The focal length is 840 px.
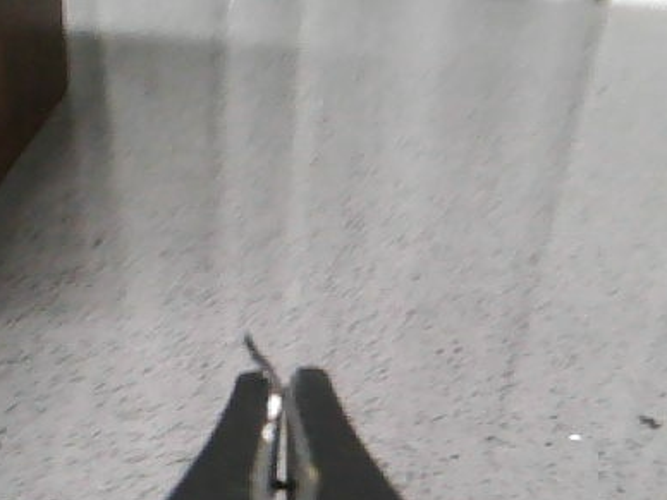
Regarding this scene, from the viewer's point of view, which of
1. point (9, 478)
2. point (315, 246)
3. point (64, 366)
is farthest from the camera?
point (315, 246)

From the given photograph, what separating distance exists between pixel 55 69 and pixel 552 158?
293 mm

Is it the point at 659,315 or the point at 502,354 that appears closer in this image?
the point at 502,354

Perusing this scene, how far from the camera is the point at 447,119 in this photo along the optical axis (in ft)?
1.701

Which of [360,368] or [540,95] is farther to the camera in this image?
[540,95]

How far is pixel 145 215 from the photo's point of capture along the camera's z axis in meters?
0.405

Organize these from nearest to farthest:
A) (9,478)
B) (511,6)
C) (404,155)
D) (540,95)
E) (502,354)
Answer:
(9,478) → (502,354) → (404,155) → (540,95) → (511,6)

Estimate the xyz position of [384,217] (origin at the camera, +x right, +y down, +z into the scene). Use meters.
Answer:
(0.025, -0.016, 0.418)

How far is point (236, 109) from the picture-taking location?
0.511m

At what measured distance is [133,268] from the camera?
14.46 inches

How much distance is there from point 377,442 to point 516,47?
0.411 m

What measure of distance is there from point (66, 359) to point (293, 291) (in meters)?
0.099

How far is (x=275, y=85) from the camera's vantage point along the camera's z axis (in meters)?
0.544

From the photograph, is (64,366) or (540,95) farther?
(540,95)

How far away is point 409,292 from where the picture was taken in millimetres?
368

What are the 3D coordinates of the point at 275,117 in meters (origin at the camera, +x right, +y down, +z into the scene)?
(-0.035, -0.080, 0.503)

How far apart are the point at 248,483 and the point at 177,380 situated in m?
0.236

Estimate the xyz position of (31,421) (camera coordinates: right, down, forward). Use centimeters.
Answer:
(-10.4, 5.9, 29.1)

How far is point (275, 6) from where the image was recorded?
2.188ft

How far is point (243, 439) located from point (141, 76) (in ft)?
1.579

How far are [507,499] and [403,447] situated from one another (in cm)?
3.7

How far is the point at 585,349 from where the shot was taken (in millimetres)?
345

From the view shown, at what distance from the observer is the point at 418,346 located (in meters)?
0.339
